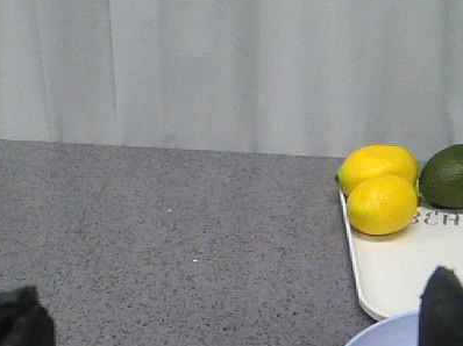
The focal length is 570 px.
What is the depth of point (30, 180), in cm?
65.6
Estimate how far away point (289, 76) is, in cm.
71.5
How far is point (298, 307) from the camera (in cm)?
45.2
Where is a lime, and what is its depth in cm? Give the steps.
Pixel: (462, 174)
Edge pixels: (460, 144), (460, 208)
Apparent span = 208 - 144 = 64 px
Physical span ≈ 6.7 cm
Distance from the camera = focal length × physical span / apparent span = 570 × 6.7 / 64 = 59.7 cm
